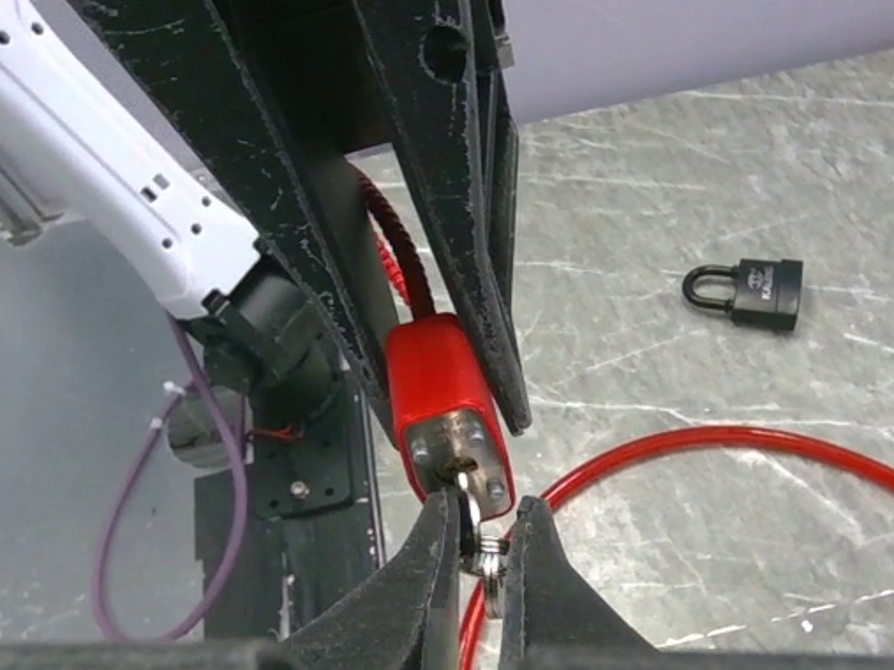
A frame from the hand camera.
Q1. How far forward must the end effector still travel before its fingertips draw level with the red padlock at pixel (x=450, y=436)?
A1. Something like 0.2 inches.

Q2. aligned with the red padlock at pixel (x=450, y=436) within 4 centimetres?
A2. yes

